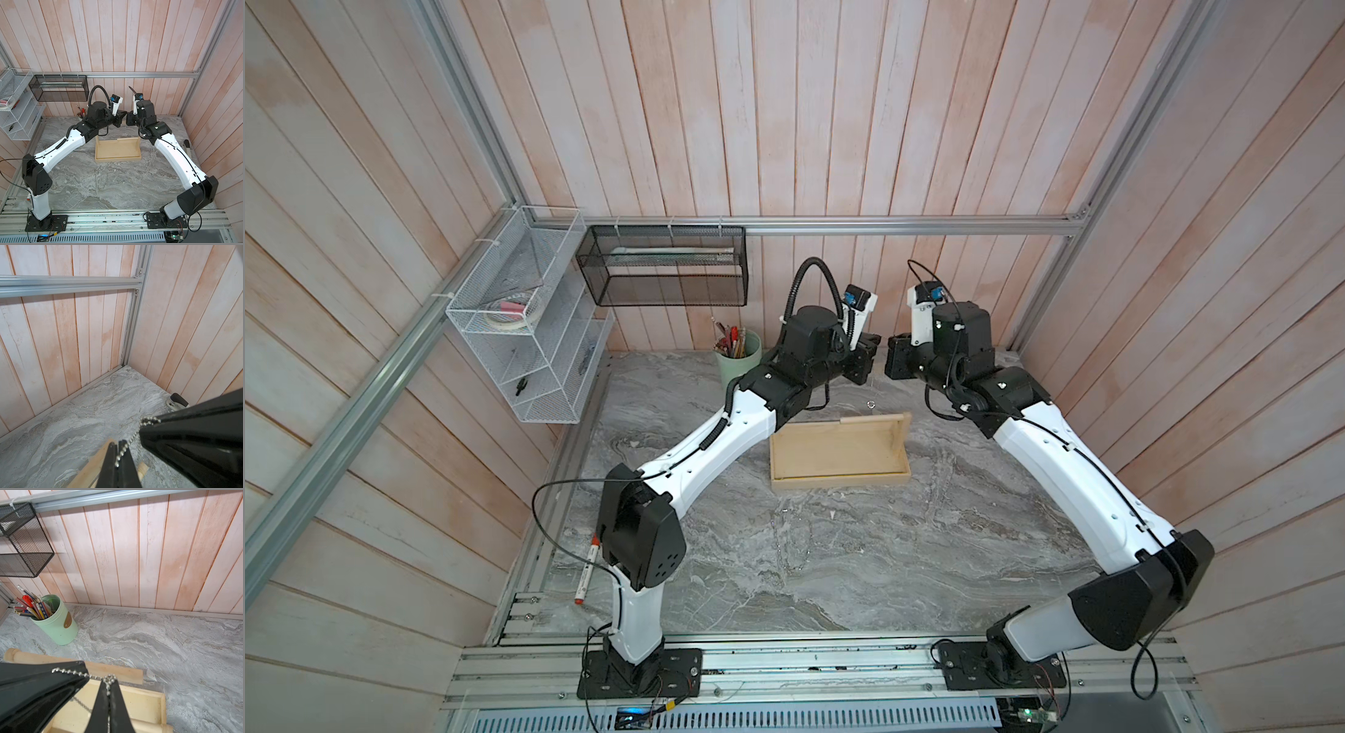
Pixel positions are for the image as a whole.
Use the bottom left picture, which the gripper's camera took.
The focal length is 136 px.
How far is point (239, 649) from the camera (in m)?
0.41
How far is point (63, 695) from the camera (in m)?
0.10
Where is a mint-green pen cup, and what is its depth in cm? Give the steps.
Location: (57, 624)
Edges: (44, 632), (67, 608)
Size in the image = sqrt((67 - 44)^2 + (632 - 608)^2) = 33 px
Real size ≈ 10.4 cm
Distance = focal length * real size / size in the image = 136 * 10.4 / 33 = 42.9 cm
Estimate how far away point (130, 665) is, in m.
0.44
